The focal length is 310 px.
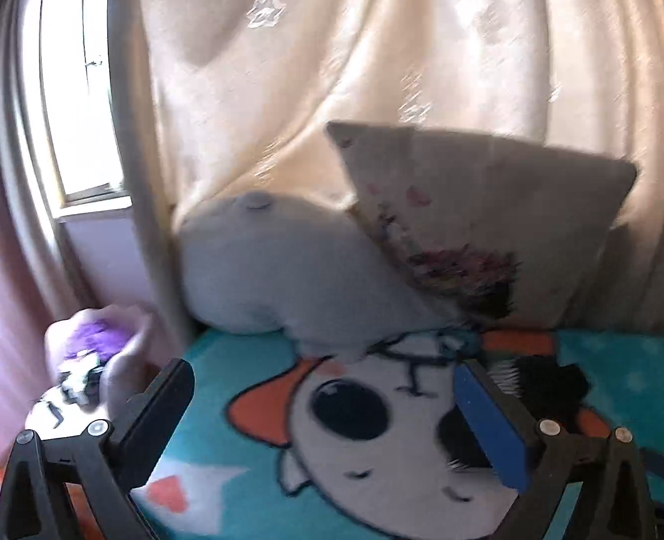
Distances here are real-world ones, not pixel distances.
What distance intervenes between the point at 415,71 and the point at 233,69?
0.265 meters

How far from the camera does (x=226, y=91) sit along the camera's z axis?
37.8 centimetres

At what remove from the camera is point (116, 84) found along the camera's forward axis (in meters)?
0.307

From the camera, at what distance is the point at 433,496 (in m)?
0.242

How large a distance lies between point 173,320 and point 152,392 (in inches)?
17.66

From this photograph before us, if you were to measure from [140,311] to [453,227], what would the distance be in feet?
3.150

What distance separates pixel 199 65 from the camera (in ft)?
1.155

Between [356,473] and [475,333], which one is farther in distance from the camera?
[475,333]

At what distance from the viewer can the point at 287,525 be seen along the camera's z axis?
0.751 feet

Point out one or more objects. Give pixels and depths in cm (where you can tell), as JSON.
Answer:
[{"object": "window", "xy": [72, 71]}, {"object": "cream curtain", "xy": [376, 60], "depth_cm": 37.2}, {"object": "pants", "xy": [541, 385], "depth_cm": 27.3}]

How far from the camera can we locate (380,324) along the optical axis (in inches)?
16.55

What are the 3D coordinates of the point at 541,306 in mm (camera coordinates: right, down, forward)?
(294, 51, 356)

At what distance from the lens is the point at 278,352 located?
44.9 cm

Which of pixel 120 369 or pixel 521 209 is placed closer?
pixel 521 209

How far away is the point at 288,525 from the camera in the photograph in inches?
9.01

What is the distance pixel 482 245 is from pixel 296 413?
0.299 metres

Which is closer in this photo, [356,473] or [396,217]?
[356,473]

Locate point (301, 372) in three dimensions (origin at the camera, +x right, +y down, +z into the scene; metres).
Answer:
(-0.043, 0.143, 0.413)
